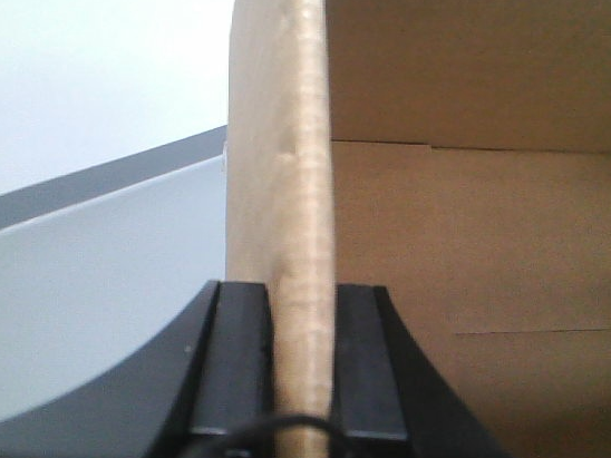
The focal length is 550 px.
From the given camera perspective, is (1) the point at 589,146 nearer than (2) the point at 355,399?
No

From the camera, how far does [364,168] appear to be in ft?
1.184

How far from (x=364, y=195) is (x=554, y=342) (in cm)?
15.3

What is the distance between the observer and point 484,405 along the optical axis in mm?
346

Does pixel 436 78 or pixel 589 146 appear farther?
pixel 589 146

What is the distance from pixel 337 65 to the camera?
262 mm

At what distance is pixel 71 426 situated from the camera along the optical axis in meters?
0.064

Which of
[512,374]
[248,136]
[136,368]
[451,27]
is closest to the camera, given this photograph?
[136,368]

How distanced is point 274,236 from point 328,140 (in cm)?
2.1

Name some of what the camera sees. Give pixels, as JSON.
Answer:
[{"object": "white panel", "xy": [64, 58]}]

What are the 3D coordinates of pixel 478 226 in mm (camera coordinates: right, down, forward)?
(117, -2, 377)

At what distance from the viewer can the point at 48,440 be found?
0.060m

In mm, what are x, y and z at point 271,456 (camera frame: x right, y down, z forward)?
(-5, 35, 87)

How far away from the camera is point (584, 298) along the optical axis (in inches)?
14.95

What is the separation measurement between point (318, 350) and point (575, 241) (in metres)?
0.363

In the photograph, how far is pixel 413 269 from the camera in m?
0.354

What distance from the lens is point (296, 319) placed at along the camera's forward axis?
90 millimetres

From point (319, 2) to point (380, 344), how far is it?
0.223 ft
